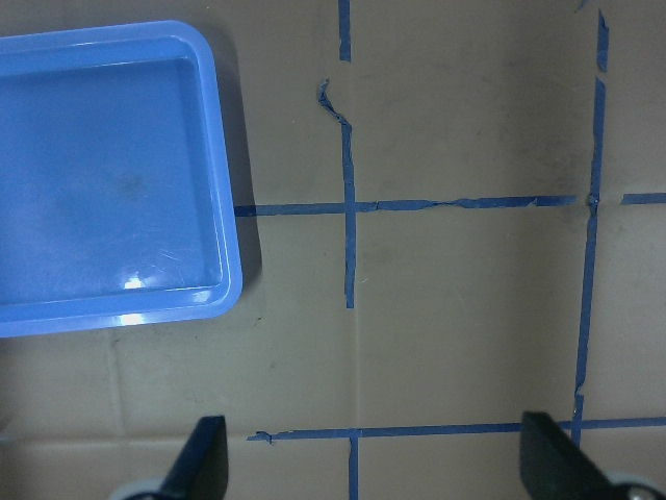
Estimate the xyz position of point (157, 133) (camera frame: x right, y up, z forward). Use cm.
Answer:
(-16.7, 10.9, 45.4)

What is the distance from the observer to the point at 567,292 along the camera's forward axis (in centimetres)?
48.6

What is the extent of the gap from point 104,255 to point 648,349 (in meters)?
0.559

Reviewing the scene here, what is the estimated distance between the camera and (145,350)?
0.495m

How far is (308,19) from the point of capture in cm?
43.6

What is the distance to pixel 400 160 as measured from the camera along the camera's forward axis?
0.460m

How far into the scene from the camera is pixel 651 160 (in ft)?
1.516

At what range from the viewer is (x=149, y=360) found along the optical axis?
0.497 meters

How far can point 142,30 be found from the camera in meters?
0.406

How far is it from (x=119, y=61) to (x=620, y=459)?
0.649m

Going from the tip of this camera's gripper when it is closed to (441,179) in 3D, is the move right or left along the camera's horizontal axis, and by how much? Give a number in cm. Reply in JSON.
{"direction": "right", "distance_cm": 9.0}

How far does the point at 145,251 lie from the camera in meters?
0.475

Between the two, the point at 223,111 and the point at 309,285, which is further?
the point at 309,285

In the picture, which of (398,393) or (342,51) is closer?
(342,51)

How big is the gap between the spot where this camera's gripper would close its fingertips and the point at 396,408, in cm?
36.8

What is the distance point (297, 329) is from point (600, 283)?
12.14 inches

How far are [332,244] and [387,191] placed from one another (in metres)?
0.074

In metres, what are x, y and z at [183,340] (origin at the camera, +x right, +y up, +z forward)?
(-0.154, -0.092, 0.493)

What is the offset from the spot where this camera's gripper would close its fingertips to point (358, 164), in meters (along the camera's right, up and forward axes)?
(0.010, 0.139, 0.300)

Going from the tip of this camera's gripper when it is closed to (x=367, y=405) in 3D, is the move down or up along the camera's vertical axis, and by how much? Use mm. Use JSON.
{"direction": "down", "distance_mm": 105}

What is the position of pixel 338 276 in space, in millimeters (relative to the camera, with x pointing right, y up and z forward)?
(4, -26, 481)

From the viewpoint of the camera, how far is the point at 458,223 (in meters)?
0.471

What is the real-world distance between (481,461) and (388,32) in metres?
0.446

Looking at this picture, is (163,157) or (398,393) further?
(398,393)

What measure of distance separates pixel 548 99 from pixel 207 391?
44.2 centimetres
